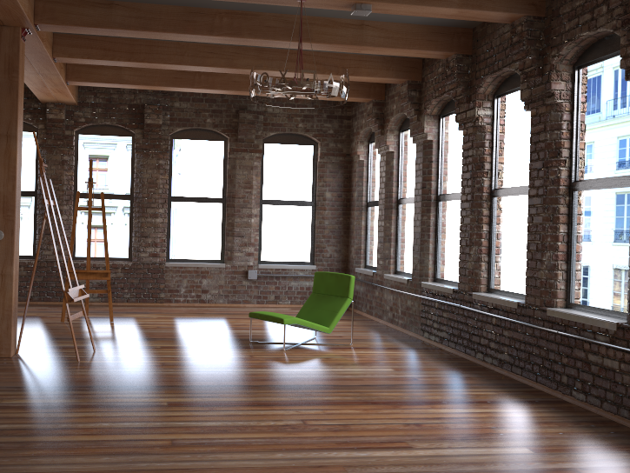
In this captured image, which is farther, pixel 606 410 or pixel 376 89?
pixel 376 89

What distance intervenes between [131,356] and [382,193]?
485cm

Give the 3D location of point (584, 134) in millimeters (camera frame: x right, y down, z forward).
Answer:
(2186, -831, 6373)

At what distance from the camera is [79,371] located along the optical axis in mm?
6522

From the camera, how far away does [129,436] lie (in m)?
4.59

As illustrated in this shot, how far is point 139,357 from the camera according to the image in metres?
7.31

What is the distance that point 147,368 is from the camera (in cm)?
680

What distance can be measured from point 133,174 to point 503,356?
7044 millimetres

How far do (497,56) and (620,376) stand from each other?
10.9 feet

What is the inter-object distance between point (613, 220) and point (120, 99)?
8.20 metres

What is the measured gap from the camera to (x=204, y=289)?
12242mm

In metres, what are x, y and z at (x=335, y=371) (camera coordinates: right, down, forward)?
(0.19, 1.22, 6.99)

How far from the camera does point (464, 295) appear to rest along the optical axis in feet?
26.7

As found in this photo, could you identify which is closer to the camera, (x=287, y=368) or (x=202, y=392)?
(x=202, y=392)

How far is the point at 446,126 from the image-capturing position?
364 inches

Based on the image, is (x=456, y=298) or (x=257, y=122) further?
(x=257, y=122)

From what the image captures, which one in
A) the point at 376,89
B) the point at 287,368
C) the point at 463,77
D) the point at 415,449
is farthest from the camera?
the point at 376,89

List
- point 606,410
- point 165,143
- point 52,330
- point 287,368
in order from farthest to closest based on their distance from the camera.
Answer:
point 165,143, point 52,330, point 287,368, point 606,410

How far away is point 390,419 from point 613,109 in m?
2.91

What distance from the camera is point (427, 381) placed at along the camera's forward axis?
671cm

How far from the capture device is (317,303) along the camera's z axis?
8.79 m

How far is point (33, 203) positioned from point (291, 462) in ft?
29.1

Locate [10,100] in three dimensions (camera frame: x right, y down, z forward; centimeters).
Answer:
(-282, -126, 701)
